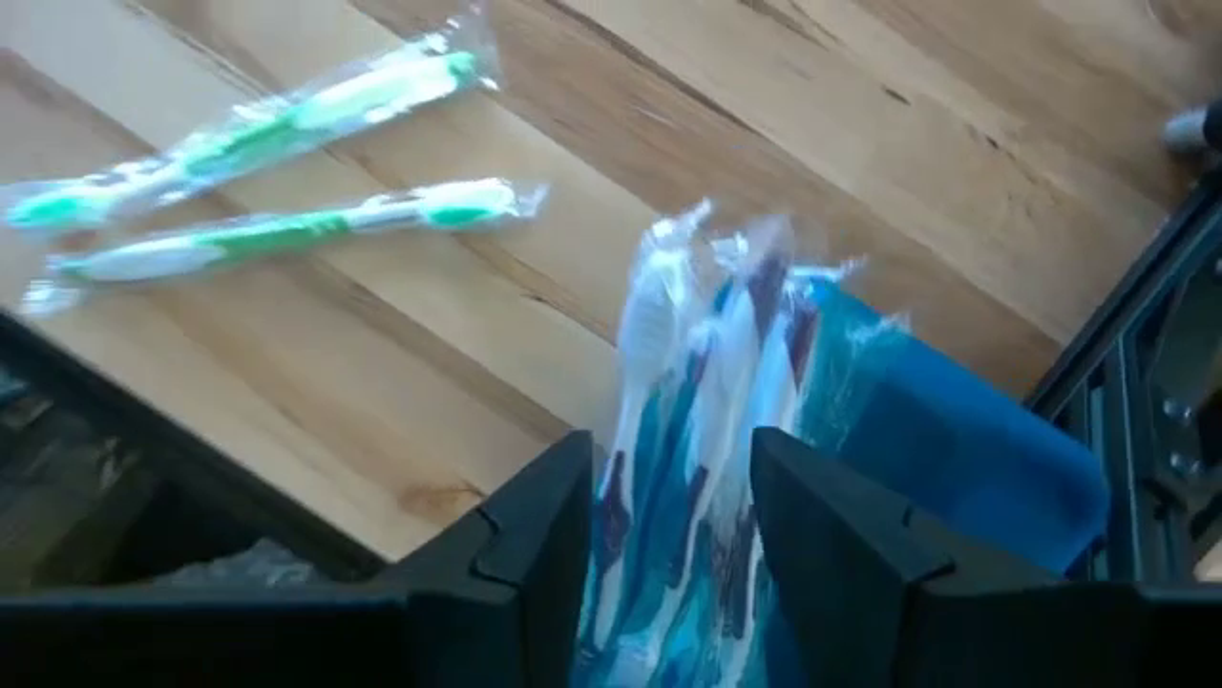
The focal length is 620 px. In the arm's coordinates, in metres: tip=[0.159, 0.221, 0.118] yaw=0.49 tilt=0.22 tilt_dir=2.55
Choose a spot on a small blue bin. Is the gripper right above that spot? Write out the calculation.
Small blue bin: at (955, 459)
Going straight down, the gripper lands at: (686, 386)
Error right in the picture ≈ 0.075 m
Error up in the picture ≈ -0.023 m
Picture right, in the arm's axes = (cos(yaw), sin(yaw)) = (cos(0.49), sin(0.49)) = (0.882, 0.471)
Picture up, in the arm's axes = (-sin(yaw), cos(yaw)) = (-0.471, 0.882)
Move = error right · picture right + error up · picture up = 0.075 · (0.882, 0.471) + (-0.023) · (-0.471, 0.882) = (0.077, 0.015) m
New position = tip + move = (0.159, 0.221) + (0.077, 0.015) = (0.236, 0.236) m
Distance to move = √(0.077² + 0.015²) = 0.078 m
Lined up (within 0.02 m)? 0.078 ≥ 0.02, so no
